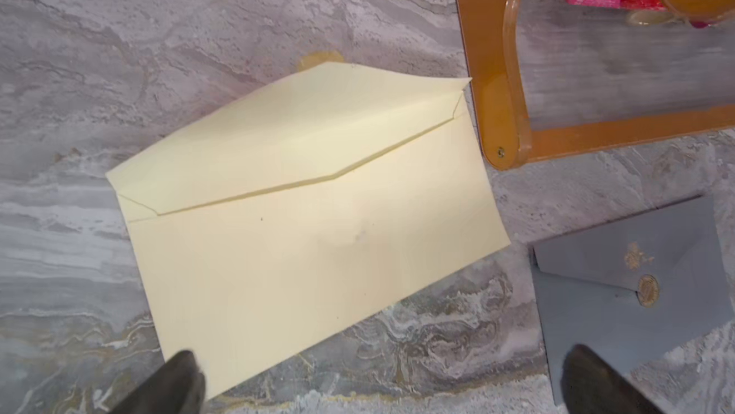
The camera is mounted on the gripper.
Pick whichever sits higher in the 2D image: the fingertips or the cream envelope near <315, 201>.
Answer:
The cream envelope near <315, 201>
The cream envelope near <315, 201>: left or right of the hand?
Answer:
Left
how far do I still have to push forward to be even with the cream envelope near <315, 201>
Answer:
Approx. 5.0 inches
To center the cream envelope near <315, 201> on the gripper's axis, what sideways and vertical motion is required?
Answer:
1.6 inches to the left / 1.5 inches down
